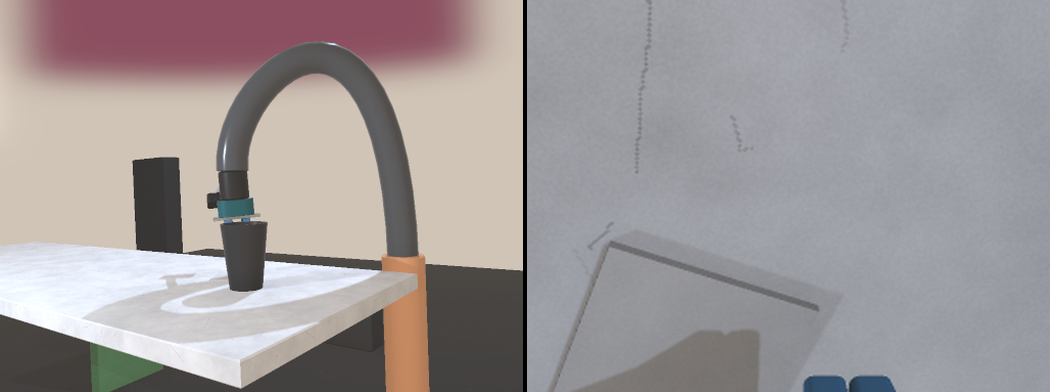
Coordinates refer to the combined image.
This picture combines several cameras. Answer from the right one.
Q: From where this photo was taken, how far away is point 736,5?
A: 13.6 cm
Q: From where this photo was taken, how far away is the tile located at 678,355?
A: 16.9 cm
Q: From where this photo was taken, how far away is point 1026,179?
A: 16.4 cm
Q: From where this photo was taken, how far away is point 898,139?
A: 15.5 cm
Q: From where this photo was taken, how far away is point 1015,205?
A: 16.7 cm
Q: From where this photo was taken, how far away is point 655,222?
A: 15.5 cm
